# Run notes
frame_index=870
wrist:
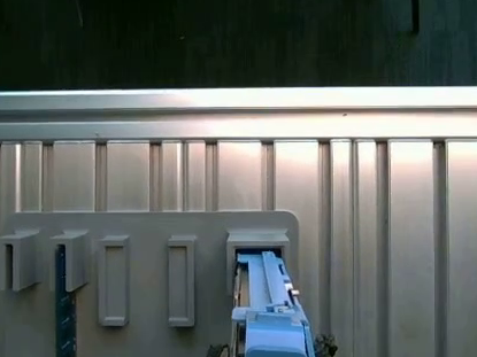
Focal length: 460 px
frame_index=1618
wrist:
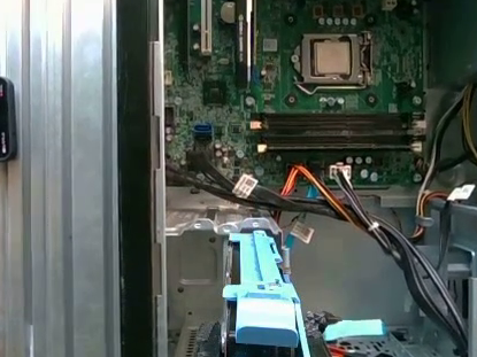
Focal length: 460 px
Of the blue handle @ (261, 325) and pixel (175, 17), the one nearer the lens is the blue handle @ (261, 325).
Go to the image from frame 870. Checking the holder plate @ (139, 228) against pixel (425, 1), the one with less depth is the holder plate @ (139, 228).
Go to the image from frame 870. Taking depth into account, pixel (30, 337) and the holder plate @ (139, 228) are 10.9 cm apart.
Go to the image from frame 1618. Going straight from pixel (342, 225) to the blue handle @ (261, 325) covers 33.3 cm.
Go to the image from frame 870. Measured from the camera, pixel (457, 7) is 106.1 cm away.
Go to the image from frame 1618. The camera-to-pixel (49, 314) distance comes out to 44.1 cm.
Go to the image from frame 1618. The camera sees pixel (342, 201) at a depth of 38.8 cm.
